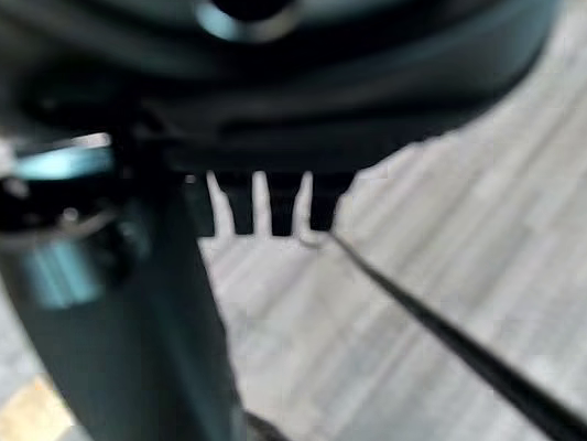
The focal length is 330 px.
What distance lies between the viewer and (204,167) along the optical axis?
70 mm

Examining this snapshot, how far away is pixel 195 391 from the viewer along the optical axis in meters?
0.060

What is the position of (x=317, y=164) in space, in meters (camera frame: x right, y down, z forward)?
(0.005, -0.012, 0.072)

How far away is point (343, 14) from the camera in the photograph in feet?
0.147

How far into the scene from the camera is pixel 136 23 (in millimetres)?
45

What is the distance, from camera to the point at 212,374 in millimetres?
63

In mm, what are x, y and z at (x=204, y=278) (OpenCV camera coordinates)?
(-18, 11, 65)

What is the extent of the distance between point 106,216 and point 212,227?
0.071 meters

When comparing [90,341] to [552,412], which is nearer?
[90,341]

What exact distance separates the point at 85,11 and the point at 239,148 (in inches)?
1.16

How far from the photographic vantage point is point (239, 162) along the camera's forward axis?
0.070 m

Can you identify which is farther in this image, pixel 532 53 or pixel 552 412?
pixel 552 412

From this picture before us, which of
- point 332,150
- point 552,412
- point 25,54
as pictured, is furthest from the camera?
point 552,412

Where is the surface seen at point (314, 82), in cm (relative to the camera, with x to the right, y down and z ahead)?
(0.3, -2.0, 5.0)

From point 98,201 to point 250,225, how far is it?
0.235 feet

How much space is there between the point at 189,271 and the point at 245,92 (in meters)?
0.032

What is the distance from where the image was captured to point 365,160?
7.2 centimetres

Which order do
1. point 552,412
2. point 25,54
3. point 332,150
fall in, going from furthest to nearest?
point 552,412
point 332,150
point 25,54

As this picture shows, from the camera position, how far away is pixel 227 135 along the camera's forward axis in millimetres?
59

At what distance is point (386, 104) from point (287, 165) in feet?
0.081

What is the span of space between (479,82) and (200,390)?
0.232 ft

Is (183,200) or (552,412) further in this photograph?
(552,412)

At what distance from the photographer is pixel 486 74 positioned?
0.171 feet
